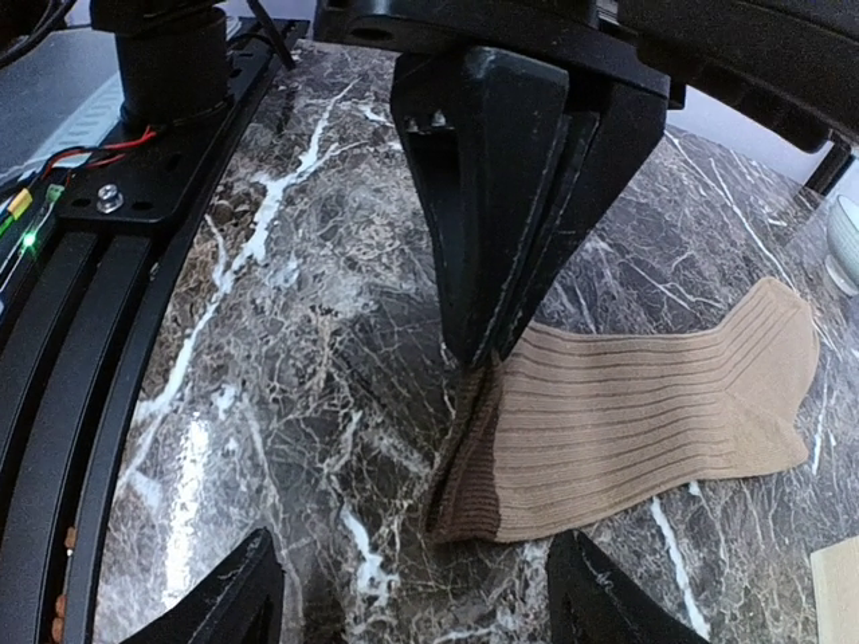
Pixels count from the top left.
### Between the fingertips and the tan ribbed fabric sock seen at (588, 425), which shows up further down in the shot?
the fingertips

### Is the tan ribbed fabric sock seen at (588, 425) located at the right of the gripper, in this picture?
yes

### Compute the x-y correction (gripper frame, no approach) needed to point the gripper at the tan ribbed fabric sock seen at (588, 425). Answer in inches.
right 2.6 in, down 0.9 in

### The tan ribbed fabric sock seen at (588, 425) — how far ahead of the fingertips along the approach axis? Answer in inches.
2.9 in

